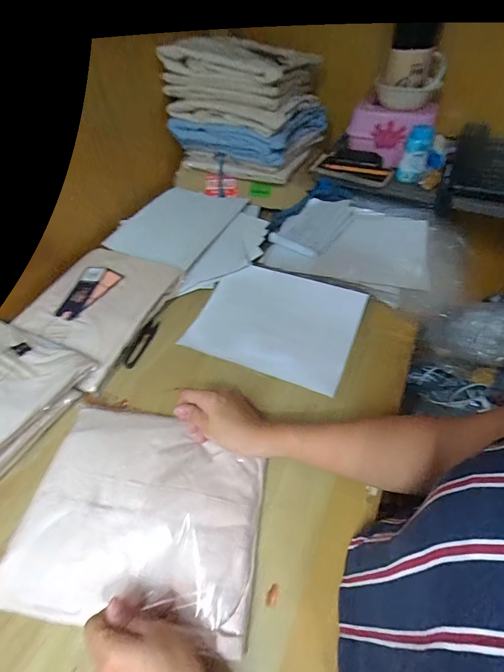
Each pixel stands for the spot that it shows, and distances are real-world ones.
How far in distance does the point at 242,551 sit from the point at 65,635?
176 mm

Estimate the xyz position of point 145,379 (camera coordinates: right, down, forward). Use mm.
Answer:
(-156, 64, 495)

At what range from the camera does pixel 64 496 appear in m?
0.359

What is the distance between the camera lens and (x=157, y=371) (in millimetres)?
502

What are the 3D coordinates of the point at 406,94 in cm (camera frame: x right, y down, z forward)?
(30.5, -47.9, 66.9)

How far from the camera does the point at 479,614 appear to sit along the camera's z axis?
0.519ft

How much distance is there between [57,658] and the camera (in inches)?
11.95

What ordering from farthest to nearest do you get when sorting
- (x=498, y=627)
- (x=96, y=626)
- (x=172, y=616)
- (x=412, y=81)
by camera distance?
(x=412, y=81), (x=172, y=616), (x=96, y=626), (x=498, y=627)

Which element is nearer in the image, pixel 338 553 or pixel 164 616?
pixel 164 616

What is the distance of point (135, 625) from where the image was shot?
272mm

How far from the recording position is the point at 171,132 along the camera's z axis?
0.781 m

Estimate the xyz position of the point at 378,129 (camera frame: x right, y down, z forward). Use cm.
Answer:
(27.0, -44.2, 72.3)

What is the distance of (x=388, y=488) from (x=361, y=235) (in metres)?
0.507

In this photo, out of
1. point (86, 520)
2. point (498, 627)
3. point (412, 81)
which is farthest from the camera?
point (412, 81)

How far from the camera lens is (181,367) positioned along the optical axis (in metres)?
0.498

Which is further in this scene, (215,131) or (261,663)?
(215,131)

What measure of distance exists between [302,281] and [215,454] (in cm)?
32.1

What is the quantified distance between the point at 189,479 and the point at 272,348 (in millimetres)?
228

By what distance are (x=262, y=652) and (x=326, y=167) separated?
2.698 ft

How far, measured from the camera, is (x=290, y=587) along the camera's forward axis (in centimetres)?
33.3

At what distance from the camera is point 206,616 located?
30.0cm

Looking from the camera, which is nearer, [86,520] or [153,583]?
[153,583]

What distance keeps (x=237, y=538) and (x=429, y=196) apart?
72.8 cm
